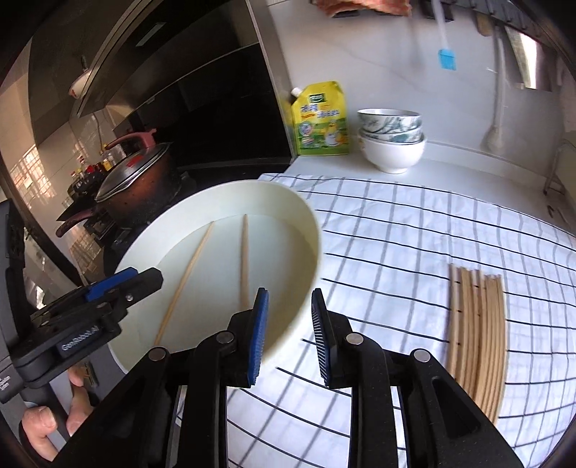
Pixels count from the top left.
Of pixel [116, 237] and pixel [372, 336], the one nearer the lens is pixel [372, 336].
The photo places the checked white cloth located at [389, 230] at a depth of 28.8 cm.
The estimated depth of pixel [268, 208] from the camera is 31.6 cm.
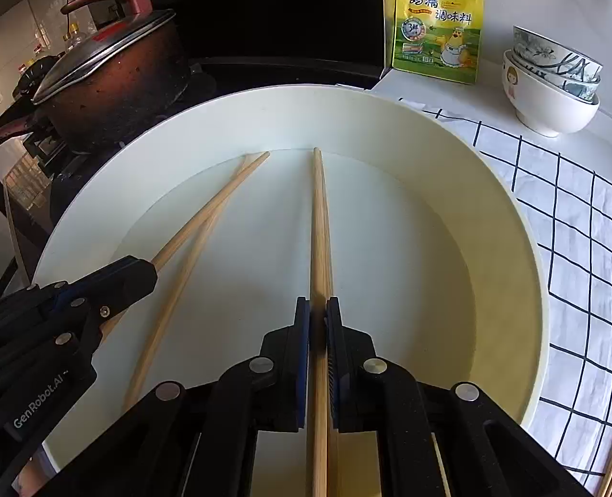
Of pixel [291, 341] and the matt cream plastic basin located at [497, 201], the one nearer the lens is pixel [291, 341].
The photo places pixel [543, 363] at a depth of 7.5 cm.
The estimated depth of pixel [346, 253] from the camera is 17.8 cm.
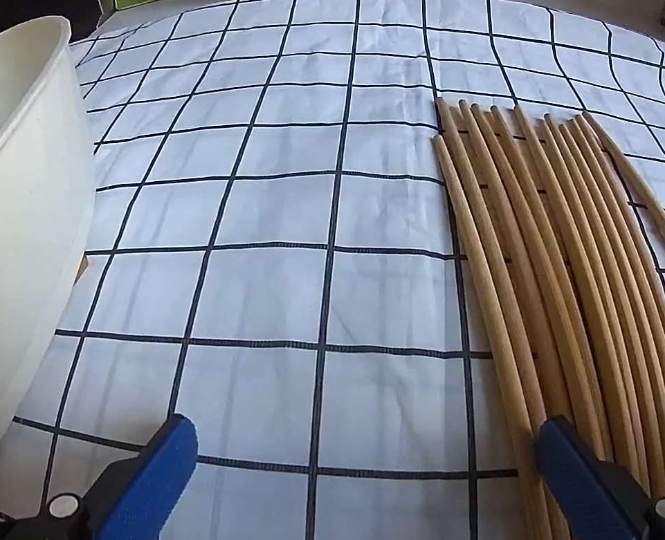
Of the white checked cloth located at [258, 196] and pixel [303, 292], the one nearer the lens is pixel [303, 292].
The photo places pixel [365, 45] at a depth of 24.8 cm.
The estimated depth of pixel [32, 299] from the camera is 11.6 cm.
